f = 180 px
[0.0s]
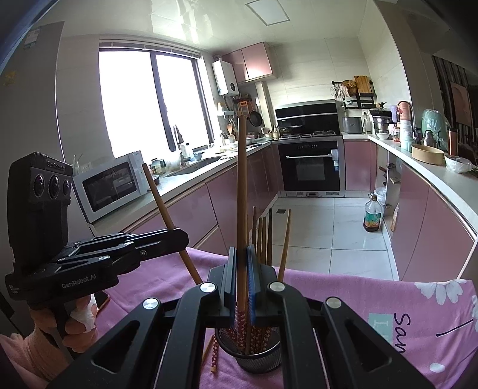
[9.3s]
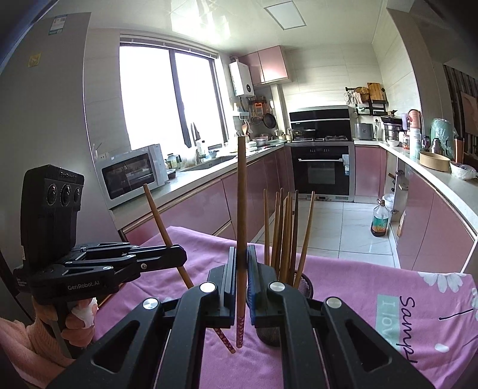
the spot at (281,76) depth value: 2.05 metres
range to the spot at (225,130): 2.32 metres
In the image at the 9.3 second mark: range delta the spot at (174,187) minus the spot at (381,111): -0.79 metres
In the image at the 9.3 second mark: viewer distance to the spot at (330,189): 2.15 metres
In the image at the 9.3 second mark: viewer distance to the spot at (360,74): 1.64 metres
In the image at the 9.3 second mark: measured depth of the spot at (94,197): 0.46 metres
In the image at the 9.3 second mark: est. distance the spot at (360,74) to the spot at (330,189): 1.79 metres
